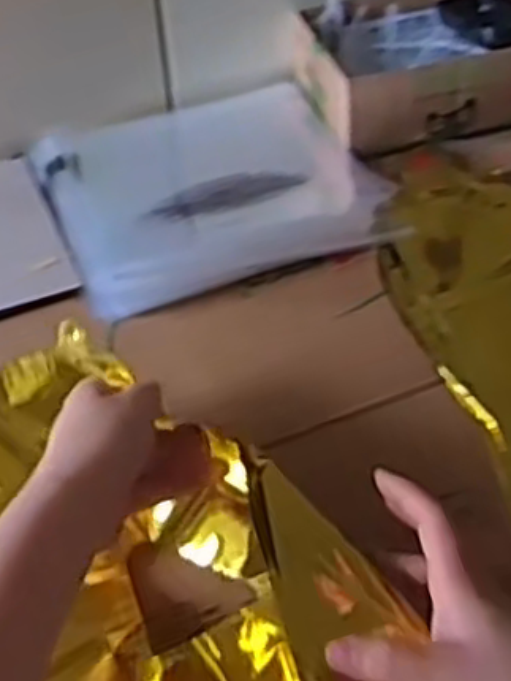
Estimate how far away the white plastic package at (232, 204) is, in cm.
78.3
